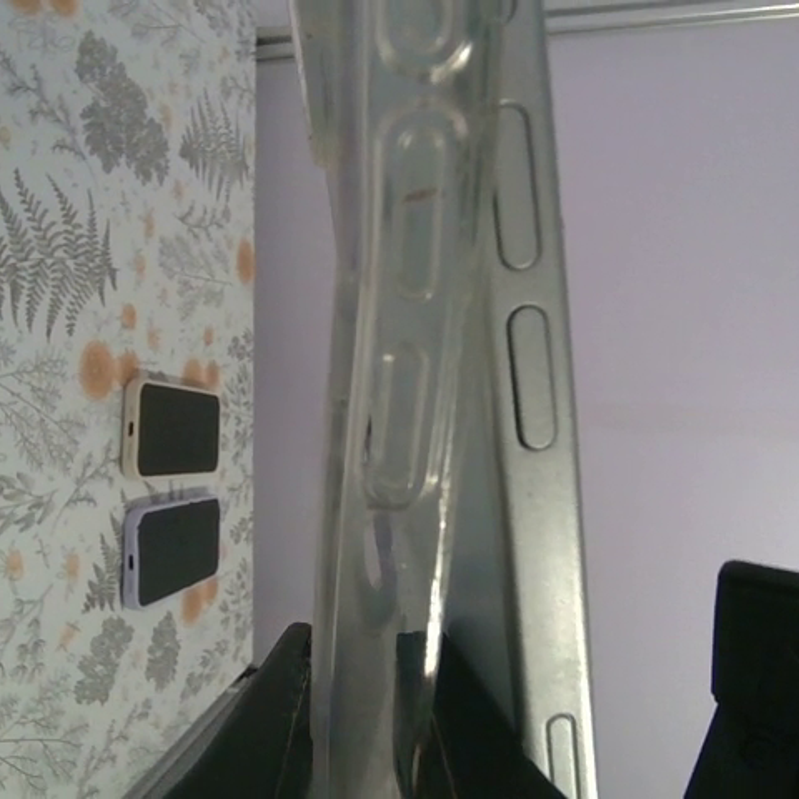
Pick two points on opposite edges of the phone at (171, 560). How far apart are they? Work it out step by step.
Real span ~ 7.3 cm
Edges: (171, 503), (171, 595)
Apparent span = 595 - 503 = 92 px
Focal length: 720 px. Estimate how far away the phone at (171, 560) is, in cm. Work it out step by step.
Depth = focal length * real span / apparent span = 720 * 7.3 / 92 = 57.1 cm
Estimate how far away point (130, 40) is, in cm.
52.5
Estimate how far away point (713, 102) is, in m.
0.720
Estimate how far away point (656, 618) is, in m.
0.754
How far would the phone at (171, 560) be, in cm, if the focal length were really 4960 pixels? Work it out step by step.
Depth = focal length * real span / apparent span = 4960 * 7.3 / 92 = 393.6 cm
